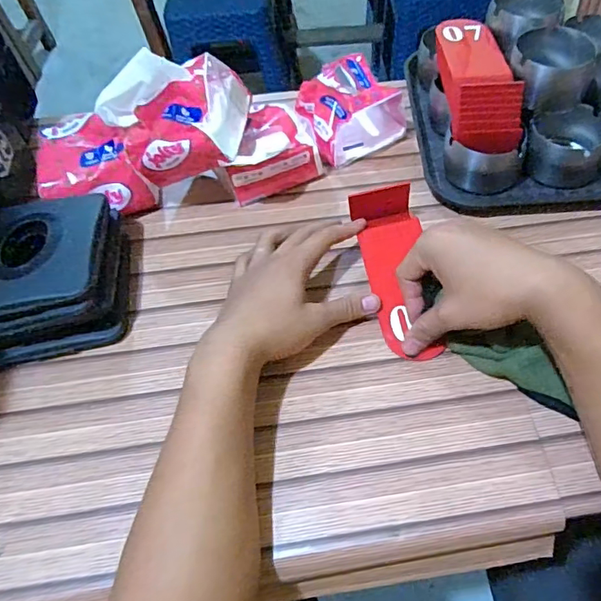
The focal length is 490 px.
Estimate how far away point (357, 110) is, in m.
0.516
